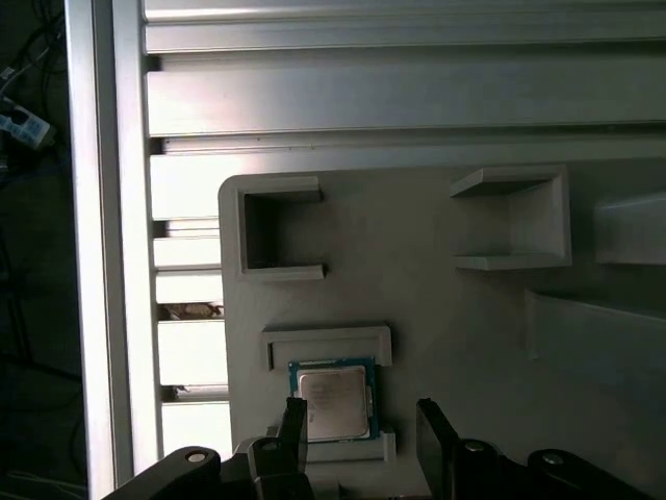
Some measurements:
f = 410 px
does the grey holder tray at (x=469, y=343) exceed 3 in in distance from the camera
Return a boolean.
true

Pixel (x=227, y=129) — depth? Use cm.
Approximately 19.7 cm.

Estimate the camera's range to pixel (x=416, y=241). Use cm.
Its depth is about 19.1 cm.

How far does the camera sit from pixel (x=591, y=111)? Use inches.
7.8 in from the camera.

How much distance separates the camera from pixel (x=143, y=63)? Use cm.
19.6 cm.

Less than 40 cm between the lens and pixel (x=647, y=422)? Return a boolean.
true

